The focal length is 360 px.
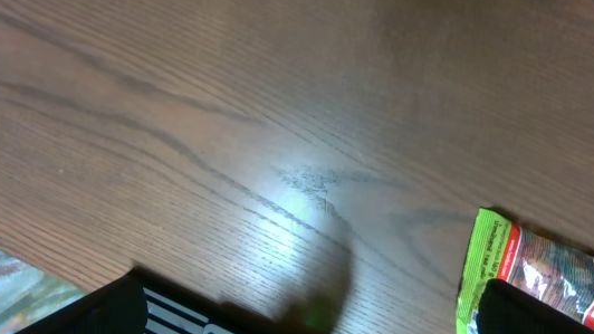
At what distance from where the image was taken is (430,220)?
1.083 feet

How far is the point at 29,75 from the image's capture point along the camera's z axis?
383mm

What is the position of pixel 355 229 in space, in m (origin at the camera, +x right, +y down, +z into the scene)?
(0.056, 0.060, 0.346)

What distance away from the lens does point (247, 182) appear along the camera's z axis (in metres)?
0.358

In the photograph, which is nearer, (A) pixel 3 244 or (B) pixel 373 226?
(B) pixel 373 226

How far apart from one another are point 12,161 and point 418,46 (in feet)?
1.444

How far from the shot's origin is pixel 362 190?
1.108ft

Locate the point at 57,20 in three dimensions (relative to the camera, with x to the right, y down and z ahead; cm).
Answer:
(-23.8, -14.5, 36.5)

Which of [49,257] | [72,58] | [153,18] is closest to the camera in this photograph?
[153,18]

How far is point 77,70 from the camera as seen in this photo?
37.1 cm

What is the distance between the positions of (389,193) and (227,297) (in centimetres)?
20.4

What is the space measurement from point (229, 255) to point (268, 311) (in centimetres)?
7.2

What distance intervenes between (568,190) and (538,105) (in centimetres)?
7.9

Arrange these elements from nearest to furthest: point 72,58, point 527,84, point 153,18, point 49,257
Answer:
point 527,84, point 153,18, point 72,58, point 49,257

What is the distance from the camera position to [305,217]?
1.159ft

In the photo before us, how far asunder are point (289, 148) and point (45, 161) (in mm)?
273

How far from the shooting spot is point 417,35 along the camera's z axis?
0.305 metres

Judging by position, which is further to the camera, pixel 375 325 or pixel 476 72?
pixel 375 325

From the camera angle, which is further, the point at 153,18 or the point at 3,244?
the point at 3,244

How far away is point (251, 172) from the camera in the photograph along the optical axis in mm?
356

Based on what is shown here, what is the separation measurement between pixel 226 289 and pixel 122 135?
7.59 inches

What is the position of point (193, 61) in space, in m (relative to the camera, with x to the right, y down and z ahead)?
(-0.097, -0.099, 0.346)

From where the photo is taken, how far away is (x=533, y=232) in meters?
0.313
